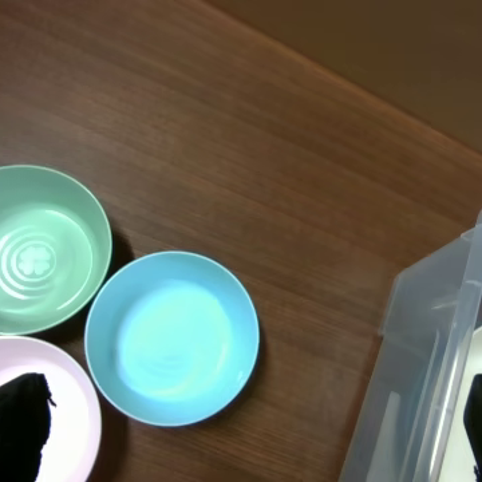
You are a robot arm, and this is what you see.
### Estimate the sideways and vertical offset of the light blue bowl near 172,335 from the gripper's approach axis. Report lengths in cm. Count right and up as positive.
[-7.1, -14.7]

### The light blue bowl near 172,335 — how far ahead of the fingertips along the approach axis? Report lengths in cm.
20.8

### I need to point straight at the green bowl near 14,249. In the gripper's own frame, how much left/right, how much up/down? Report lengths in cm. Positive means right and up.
[-19.2, -8.1]

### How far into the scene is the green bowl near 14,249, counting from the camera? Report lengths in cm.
33.6

